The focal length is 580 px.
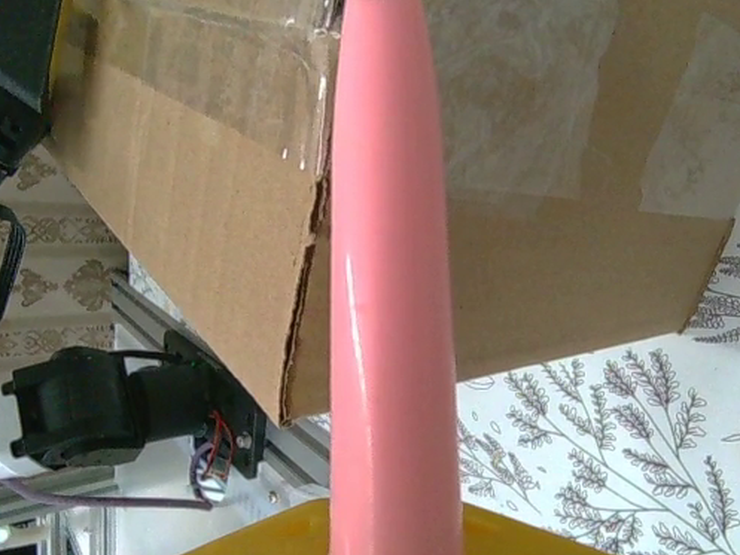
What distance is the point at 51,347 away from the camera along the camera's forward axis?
2.419 feet

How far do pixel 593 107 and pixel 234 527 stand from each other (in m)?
0.495

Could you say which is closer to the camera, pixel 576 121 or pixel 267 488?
pixel 576 121

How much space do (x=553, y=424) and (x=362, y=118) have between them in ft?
0.718

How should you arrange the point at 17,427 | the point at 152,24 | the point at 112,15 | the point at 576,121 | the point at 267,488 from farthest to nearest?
the point at 267,488
the point at 17,427
the point at 112,15
the point at 152,24
the point at 576,121

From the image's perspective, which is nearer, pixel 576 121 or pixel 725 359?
pixel 576 121

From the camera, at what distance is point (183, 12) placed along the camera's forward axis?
0.414 feet

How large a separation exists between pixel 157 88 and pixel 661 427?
201mm

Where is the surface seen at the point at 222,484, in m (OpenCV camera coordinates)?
(-0.132, 0.185, 0.512)

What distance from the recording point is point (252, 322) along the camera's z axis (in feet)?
0.350

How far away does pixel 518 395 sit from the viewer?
0.859 ft

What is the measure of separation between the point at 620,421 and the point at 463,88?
0.572 feet

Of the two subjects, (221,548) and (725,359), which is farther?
(725,359)

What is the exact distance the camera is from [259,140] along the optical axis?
0.336 feet

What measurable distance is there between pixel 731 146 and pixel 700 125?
0.079ft

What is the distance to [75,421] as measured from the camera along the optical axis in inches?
16.25

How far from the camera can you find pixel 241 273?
0.109 meters

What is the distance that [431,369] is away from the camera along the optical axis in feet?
0.178

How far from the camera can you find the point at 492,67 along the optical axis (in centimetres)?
10.0

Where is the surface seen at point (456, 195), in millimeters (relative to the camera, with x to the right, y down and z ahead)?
(16, -15, 108)

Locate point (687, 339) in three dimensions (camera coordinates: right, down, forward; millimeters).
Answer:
(113, 22, 203)

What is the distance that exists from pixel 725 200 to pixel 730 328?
0.144 ft

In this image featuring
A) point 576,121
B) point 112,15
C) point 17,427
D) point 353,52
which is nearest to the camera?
point 353,52
